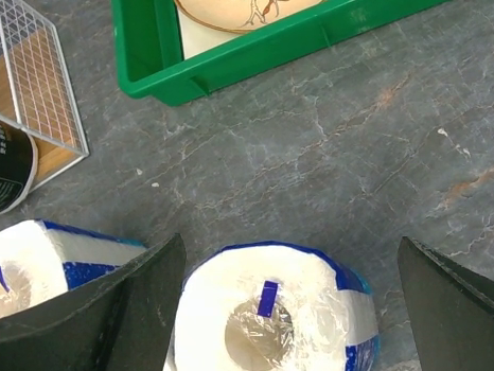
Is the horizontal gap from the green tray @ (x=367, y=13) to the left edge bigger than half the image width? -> yes
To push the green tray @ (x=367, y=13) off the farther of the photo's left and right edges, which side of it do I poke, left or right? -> right
